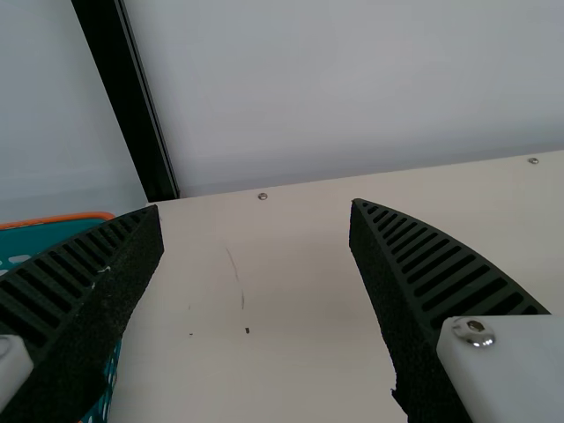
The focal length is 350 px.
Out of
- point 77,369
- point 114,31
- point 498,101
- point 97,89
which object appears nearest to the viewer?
point 77,369

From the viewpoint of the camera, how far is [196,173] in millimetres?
536

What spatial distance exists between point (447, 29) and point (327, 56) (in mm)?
164

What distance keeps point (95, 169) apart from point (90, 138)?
2.01 inches

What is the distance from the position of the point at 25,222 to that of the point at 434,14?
0.564 m

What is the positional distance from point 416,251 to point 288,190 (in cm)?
40.8

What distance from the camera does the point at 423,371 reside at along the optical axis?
0.075 metres

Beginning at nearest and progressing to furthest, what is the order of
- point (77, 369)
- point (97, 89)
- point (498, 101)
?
point (77, 369) < point (97, 89) < point (498, 101)

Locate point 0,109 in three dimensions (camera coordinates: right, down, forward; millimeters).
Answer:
(-356, -122, 431)

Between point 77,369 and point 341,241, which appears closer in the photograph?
point 77,369

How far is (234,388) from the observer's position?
314mm

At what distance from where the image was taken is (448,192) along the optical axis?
497mm

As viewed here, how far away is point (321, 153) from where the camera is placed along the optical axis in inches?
21.50

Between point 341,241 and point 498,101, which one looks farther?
point 498,101

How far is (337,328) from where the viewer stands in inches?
13.94

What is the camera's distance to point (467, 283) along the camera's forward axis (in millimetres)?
85

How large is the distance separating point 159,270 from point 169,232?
6.1cm

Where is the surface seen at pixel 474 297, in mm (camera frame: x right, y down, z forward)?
(46, 22, 81)

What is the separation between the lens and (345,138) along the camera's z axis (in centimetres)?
53.5

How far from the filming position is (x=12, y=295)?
3.18 inches

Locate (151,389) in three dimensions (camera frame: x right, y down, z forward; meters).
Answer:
(-0.121, 0.169, 0.315)

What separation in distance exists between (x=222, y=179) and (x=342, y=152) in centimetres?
19.6

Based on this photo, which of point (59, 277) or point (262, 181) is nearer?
point (59, 277)
